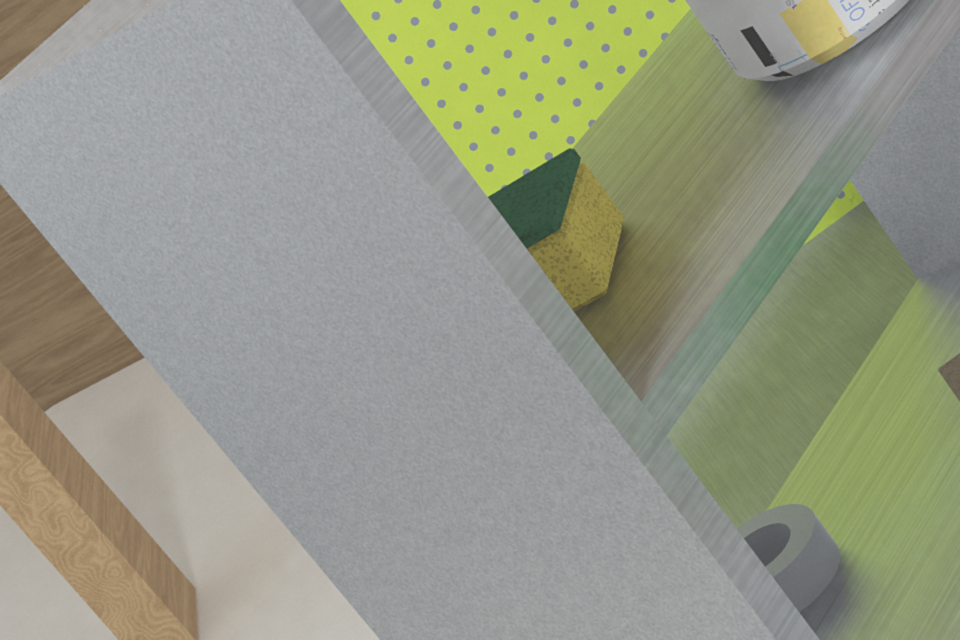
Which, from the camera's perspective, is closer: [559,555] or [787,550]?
[559,555]

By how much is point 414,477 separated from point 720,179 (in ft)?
0.509

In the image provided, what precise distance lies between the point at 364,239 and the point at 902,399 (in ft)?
1.239

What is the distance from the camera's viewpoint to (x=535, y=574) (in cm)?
74.7

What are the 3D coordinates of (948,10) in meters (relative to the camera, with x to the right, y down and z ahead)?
(0.169, -0.111, 0.812)

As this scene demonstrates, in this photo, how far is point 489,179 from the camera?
1.194m

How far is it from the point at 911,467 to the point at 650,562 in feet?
0.828

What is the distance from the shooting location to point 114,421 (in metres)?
4.626

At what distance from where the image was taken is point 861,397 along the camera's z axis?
3.298 feet

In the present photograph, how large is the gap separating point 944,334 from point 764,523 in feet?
0.473

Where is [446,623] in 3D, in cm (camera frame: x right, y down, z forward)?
(-1.2, 10.8, 80.0)

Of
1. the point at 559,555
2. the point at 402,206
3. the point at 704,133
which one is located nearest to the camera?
the point at 402,206

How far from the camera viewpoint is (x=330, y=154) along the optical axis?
659mm

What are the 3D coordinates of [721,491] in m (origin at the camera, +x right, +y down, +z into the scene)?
(0.112, 0.080, 1.049)

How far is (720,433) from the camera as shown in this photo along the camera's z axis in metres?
1.101

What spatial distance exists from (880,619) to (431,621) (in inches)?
6.82

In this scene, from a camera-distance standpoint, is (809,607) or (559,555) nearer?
(559,555)

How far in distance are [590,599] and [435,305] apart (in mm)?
124

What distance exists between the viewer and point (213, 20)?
2.124 feet

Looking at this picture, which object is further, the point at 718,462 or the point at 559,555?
the point at 718,462

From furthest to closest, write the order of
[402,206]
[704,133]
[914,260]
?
1. [914,260]
2. [704,133]
3. [402,206]

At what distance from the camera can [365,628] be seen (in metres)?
2.975

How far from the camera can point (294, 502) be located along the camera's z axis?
802 mm
